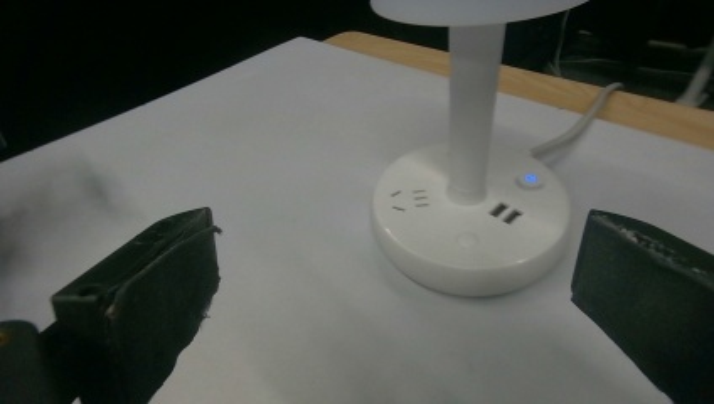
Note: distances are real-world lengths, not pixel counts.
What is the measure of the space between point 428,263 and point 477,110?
3.21 inches

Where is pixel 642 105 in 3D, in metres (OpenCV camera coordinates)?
(0.279, -0.095, 0.352)

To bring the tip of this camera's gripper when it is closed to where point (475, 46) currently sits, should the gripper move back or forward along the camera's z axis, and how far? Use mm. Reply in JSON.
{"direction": "forward", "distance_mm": 44}

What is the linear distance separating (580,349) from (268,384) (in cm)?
15.5

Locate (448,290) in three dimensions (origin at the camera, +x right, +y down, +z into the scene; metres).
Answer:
(0.051, 0.048, 0.200)

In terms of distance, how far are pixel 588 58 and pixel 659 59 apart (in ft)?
0.893

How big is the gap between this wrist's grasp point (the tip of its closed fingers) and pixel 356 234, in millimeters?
139

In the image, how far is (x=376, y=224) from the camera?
0.219m

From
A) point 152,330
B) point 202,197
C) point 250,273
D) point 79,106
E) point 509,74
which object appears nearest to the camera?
point 152,330

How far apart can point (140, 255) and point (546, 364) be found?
0.599 ft

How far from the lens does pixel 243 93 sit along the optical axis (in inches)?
17.15

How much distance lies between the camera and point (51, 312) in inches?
9.22

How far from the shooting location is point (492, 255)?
7.44 inches

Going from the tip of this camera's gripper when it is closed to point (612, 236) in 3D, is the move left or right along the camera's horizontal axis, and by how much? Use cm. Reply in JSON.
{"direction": "right", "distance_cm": 4.1}

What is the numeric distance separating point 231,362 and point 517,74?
42.4 centimetres

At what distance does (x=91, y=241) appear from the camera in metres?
0.278

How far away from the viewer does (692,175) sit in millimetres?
251

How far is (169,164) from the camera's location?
0.344 m

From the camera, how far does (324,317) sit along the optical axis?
208 mm

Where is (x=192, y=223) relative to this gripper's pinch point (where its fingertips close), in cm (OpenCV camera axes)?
(-4.5, -0.4, -3.3)

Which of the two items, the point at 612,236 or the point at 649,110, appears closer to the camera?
the point at 612,236

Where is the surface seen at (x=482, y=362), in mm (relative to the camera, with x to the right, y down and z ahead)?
(62, 78, 178)

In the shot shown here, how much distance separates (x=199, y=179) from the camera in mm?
320

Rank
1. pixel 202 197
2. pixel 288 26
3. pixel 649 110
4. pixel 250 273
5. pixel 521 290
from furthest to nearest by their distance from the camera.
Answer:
pixel 288 26 > pixel 649 110 > pixel 202 197 > pixel 250 273 > pixel 521 290

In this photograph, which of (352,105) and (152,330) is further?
(352,105)

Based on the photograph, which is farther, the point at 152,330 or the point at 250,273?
the point at 250,273

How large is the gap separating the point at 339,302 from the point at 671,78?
1897 mm
